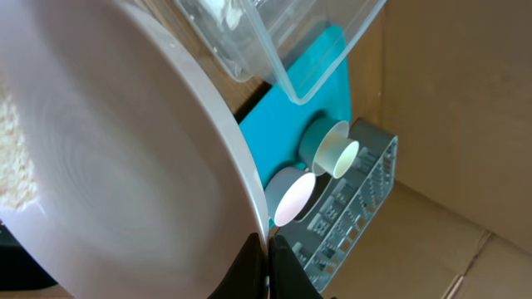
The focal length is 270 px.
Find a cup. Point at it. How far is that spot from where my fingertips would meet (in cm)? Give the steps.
Where the fingertips would meet: at (264, 245), depth ≈ 9.5 cm
Cup: at (291, 185), depth ≈ 46.7 cm
Forward = object depth - fingertip depth = 46.7 - 9.5 = 37.2 cm
Right of the fingertips ≈ 4.3 cm
Down from the fingertips ≈ 2.7 cm
Straight-line distance = √(forward² + right² + down²) = √(37.2² + 4.3² + 2.7²) = 37.5 cm
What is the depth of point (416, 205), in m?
1.151
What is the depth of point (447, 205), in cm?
104.4
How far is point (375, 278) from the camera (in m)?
1.109
